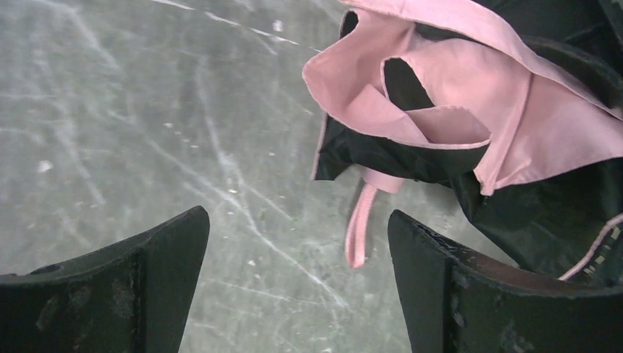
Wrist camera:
The pink strap near (358,235) and the spot at pixel (570,34): distance, in millimeters? A rough figure will do. Tell me briefly.

The distance is about 188 millimetres.

distance the spot at pixel (371,130) and the spot at pixel (521,247)
Use millimeters. A rough figure will do. Tell me briefly.

roughly 113 millimetres

Based on this photo, what's the distance between the spot at pixel (139,243) and the spot at pixel (297,104), in millimeters? A rough figure will do. Tell me briefly.

Somewhere around 196 millimetres.

Pick the nearer of the spot at pixel (371,130) and the pink strap near (358,235). Tell me briefly.

The spot at pixel (371,130) is closest.

I need to know which is nearer the camera, the spot at pixel (570,34) or the spot at pixel (297,104). Tell me briefly.

The spot at pixel (570,34).

depth from camera for the spot at pixel (528,240)
Use millimeters. A rough figure will do. Tell me briefly.

Estimated at 174 millimetres.

dist the spot at pixel (366,181) to the spot at pixel (528,240), in millimeters? A rough figure will do. Tell me briefly.

I get 117 millimetres.

